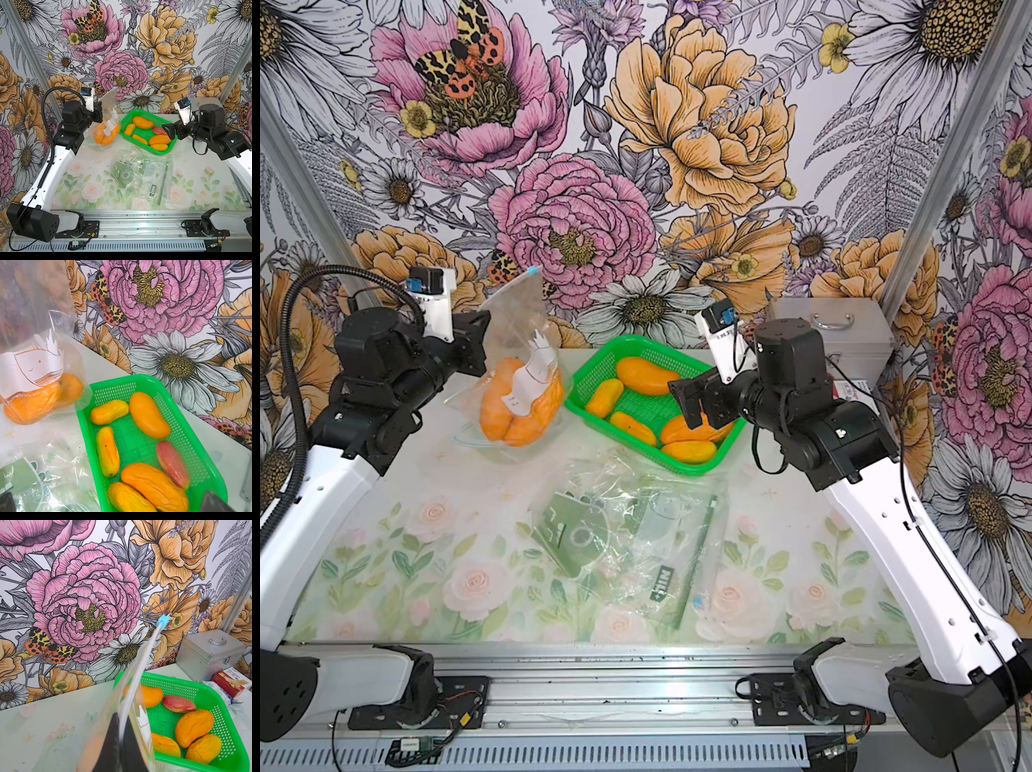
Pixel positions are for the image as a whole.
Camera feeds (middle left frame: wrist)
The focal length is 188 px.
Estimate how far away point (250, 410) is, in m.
0.51
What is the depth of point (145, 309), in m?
0.54
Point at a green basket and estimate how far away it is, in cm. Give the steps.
Pixel: (204, 466)
Edges: (94, 481), (194, 432)
Apparent size = sqrt((194 - 94)**2 + (481 - 432)**2) = 111 px
Real size ~ 26.4 cm
Depth = focal length * real size / apparent size = 188 * 26.4 / 111 = 44.7 cm
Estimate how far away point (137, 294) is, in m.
0.54
